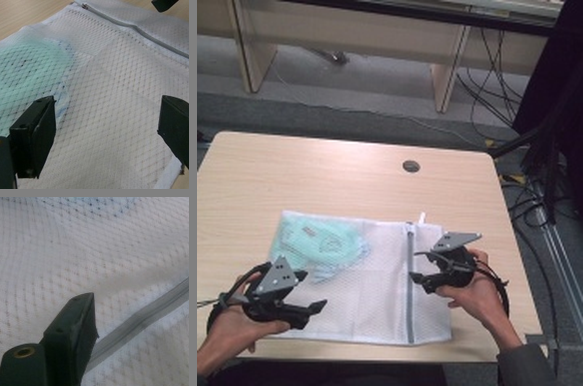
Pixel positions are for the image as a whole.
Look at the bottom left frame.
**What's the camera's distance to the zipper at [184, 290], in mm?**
162 mm.

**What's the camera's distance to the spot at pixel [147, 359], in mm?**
143 mm.

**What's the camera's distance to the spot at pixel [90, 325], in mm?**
90 mm.

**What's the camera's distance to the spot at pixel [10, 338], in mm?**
167 mm.

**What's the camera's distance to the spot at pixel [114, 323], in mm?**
161 mm.

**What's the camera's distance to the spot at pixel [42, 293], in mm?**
179 mm.

